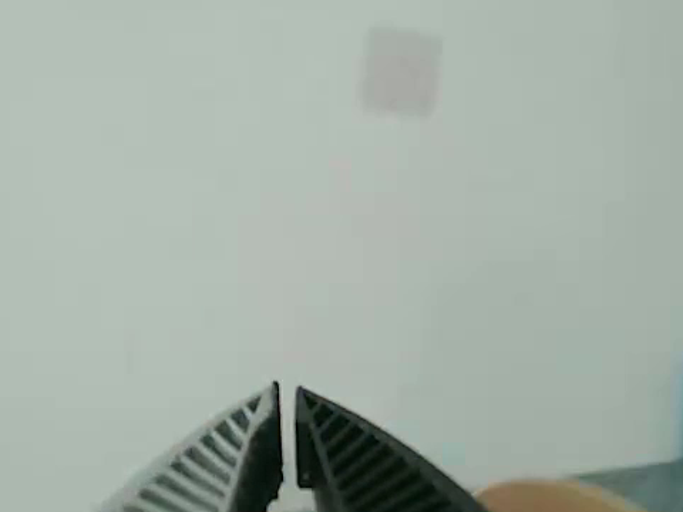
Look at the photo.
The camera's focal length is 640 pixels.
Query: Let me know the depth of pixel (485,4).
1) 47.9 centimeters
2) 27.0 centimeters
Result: 1) 47.9 centimeters
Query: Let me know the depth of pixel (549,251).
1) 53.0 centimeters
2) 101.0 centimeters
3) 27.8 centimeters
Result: 1) 53.0 centimeters
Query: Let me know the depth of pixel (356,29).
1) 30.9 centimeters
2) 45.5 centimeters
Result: 2) 45.5 centimeters
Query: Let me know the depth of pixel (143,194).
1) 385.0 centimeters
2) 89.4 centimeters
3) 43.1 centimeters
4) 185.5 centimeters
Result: 3) 43.1 centimeters
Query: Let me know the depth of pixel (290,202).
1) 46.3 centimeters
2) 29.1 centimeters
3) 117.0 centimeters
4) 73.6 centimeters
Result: 1) 46.3 centimeters
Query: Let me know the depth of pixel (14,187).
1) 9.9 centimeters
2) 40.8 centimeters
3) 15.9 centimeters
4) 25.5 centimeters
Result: 2) 40.8 centimeters
